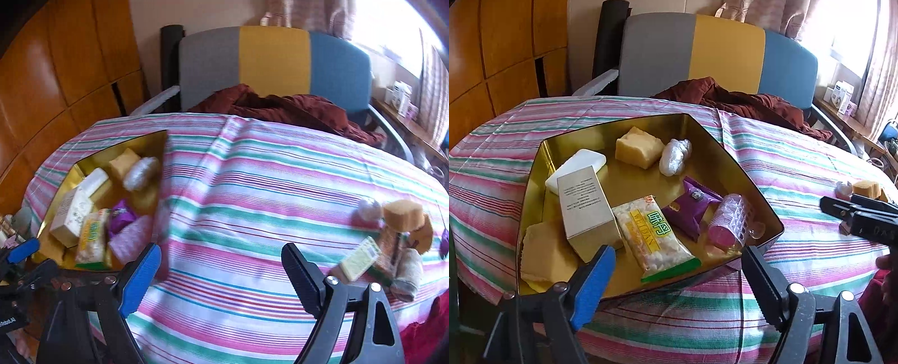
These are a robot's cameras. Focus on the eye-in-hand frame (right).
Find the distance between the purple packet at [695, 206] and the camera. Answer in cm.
About 21.8 centimeters.

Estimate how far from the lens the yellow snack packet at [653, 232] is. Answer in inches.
7.7 inches or so.

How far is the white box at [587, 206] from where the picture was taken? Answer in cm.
Estimated at 17.8 centimeters.

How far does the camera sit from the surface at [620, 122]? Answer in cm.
32.4 centimeters from the camera.

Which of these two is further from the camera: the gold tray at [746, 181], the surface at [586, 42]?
My answer is the surface at [586, 42].

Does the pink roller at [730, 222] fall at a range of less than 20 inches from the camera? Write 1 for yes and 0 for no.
1

